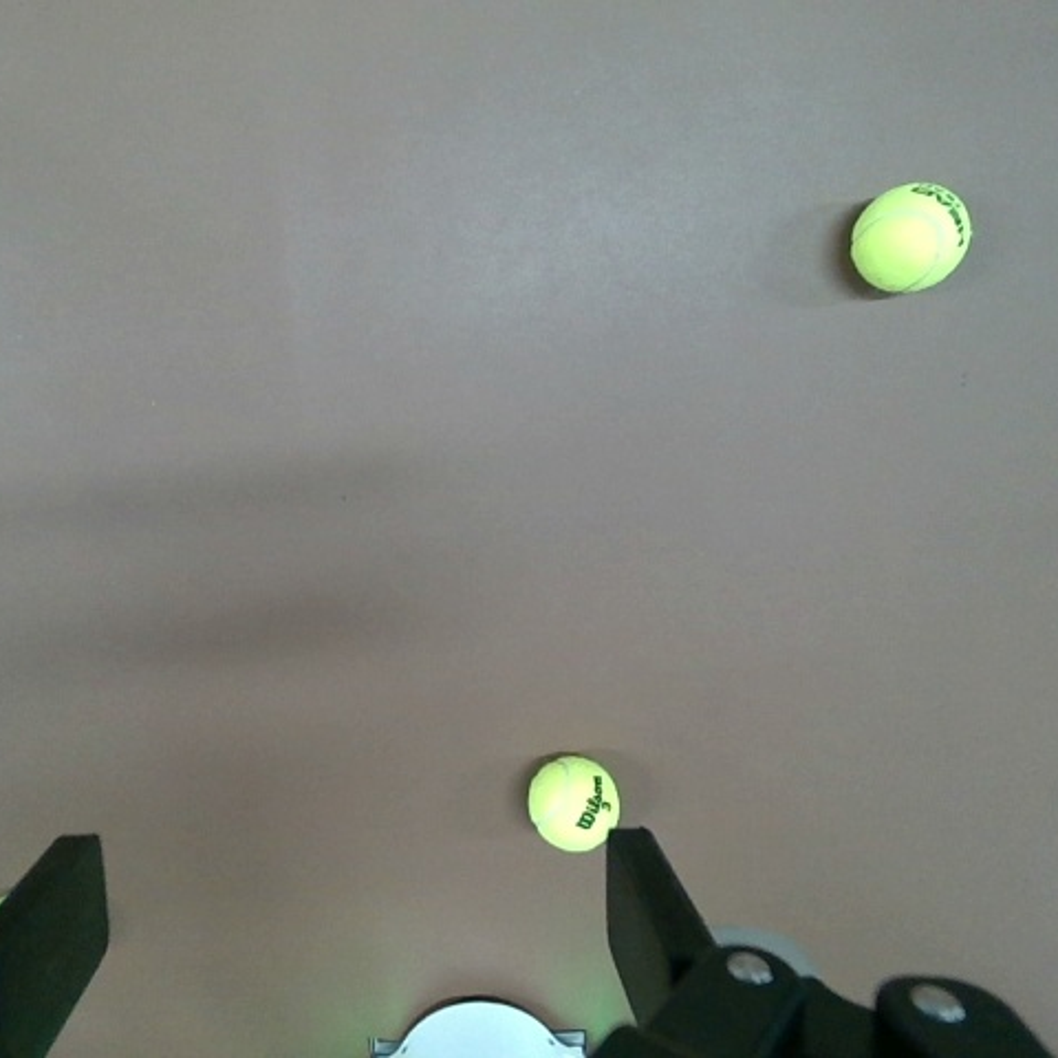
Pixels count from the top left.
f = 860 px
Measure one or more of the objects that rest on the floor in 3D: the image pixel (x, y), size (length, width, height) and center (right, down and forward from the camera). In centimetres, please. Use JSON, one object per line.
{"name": "yellow tennis ball", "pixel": [911, 236], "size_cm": [6.4, 5.9, 6.1], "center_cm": [23.7, -18.8, 59.0]}

